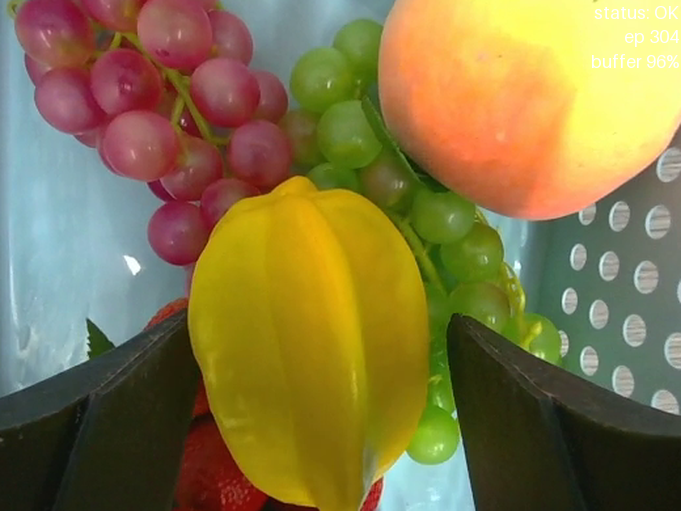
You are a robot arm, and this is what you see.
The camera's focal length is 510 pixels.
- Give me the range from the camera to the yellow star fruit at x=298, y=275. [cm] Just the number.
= 9.3
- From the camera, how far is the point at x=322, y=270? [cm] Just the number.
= 9.2
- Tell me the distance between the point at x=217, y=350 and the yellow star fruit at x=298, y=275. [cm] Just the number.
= 2.4
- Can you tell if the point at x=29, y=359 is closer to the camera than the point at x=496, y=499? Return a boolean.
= false
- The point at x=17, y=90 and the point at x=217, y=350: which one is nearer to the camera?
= point at x=217, y=350
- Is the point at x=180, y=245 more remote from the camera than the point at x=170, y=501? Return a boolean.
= true
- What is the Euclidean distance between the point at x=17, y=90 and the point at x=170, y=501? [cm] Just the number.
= 13.6
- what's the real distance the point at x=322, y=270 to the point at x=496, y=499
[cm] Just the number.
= 6.2
